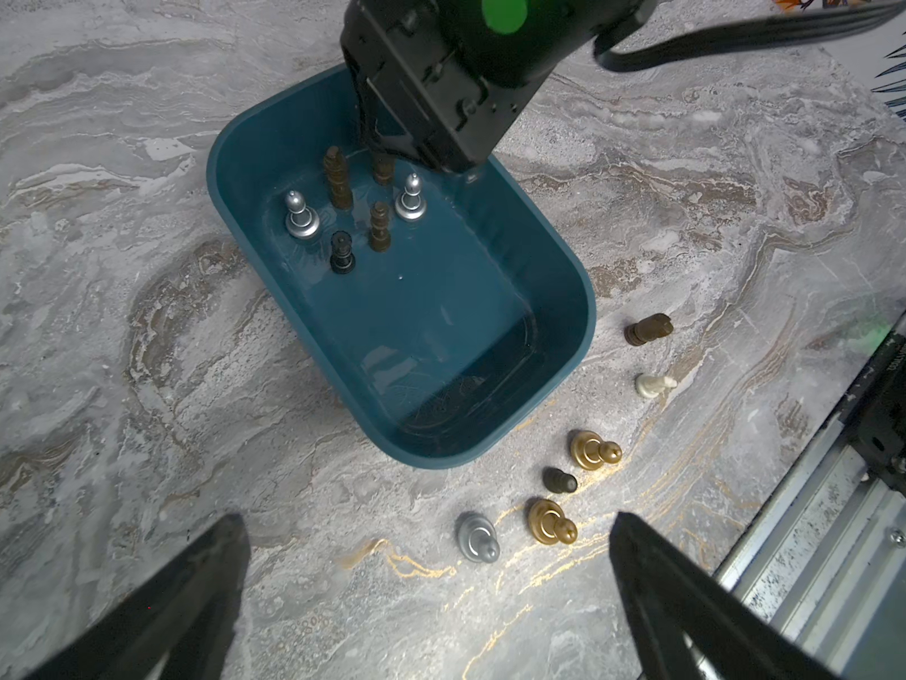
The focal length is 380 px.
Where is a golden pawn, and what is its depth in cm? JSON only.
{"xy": [593, 451], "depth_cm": 25.8}
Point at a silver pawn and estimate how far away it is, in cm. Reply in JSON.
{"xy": [302, 220], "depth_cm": 27.6}
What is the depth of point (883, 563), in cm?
27.2
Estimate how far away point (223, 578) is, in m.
0.086
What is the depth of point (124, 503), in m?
0.231
